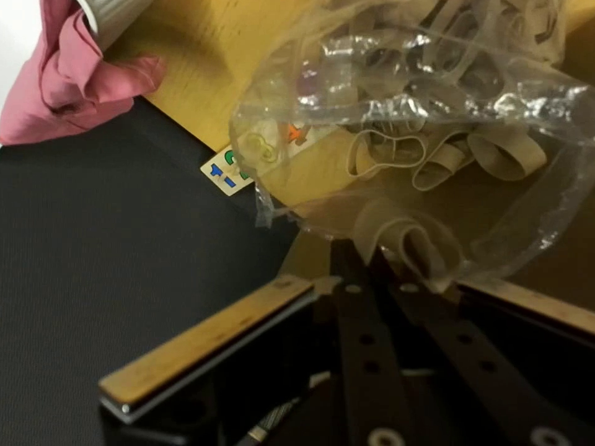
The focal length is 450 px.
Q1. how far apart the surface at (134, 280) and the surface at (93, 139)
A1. roughly 6.7 inches

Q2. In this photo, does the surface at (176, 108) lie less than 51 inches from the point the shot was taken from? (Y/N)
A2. Y

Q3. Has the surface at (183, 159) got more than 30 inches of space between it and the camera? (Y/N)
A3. N

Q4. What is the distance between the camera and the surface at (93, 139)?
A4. roughly 20.0 inches

